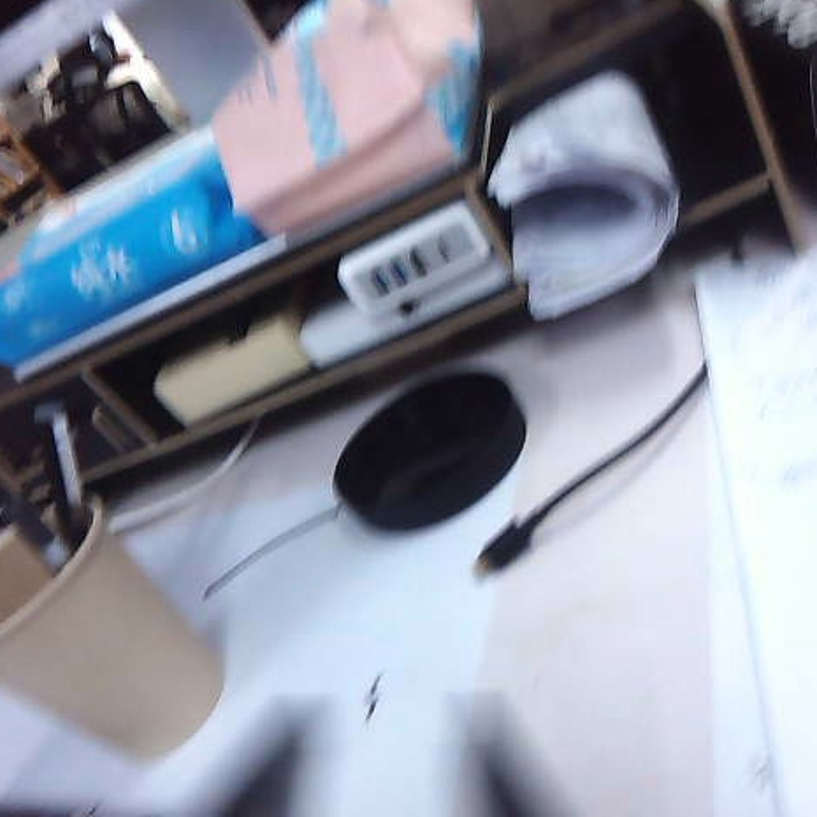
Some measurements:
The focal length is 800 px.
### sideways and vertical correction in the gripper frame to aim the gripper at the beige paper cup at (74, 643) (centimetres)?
Left by 13.6 centimetres, down by 14.6 centimetres

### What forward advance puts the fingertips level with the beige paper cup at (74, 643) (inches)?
5.3 inches

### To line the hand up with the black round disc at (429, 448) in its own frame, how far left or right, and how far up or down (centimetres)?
Left by 1.8 centimetres, down by 15.5 centimetres

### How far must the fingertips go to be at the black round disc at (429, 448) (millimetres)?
311 millimetres

